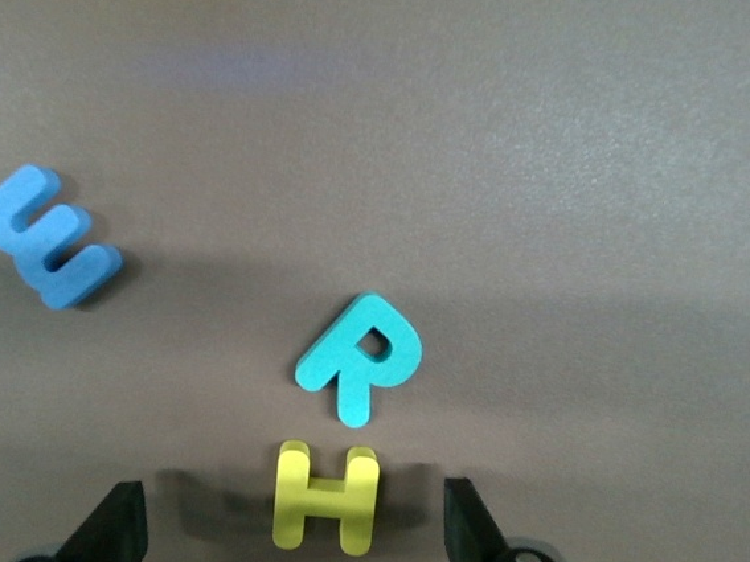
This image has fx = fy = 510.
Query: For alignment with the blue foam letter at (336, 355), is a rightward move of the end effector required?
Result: yes
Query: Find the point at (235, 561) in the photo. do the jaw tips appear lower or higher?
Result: higher
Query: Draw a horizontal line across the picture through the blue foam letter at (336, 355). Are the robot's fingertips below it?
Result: yes
